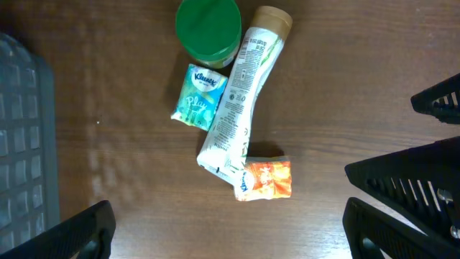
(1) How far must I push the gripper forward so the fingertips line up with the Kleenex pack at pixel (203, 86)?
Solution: The Kleenex pack at pixel (203, 86): 21.3 centimetres.
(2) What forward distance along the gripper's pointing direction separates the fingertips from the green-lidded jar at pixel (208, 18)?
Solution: Roughly 18.5 centimetres.
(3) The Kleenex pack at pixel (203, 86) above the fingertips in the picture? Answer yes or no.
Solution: Yes.
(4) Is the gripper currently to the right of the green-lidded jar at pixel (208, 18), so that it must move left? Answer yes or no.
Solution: yes
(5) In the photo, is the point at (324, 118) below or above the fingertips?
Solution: In the photo, the point at (324, 118) is above the fingertips.
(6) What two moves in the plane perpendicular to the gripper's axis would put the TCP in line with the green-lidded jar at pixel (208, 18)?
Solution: Shift 2.1 centimetres left and 7.0 centimetres up.
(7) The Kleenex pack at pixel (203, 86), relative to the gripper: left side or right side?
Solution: Going by the photo, left.
